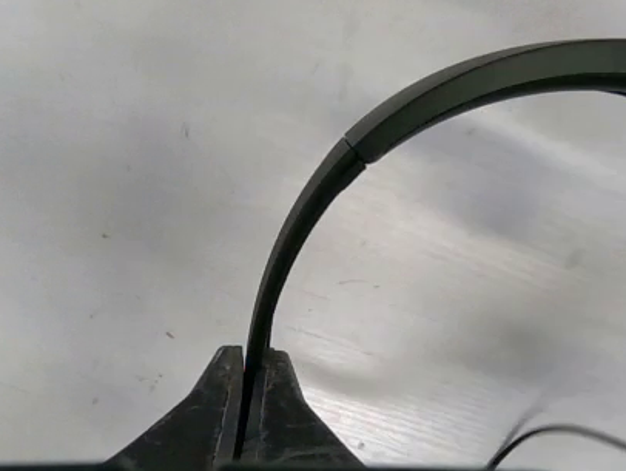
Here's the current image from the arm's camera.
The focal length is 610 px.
The depth of pixel (333, 454) is 8.1 centimetres.
A string stretched from pixel (333, 454) to pixel (63, 101) would measure 19.8 centimetres.
From the viewpoint of this photo, pixel (63, 101) is 23.2 centimetres away.
Pixel (338, 365) appears at a camera distance of 25.0 centimetres.
Along the camera's viewing axis, pixel (107, 311) is 24.0 centimetres out.
The vector from pixel (617, 28) to pixel (338, 365) has a length of 17.0 centimetres.
The distance from the camera to pixel (557, 382) is 25.8 centimetres.
The depth of pixel (344, 439) is 25.3 centimetres.
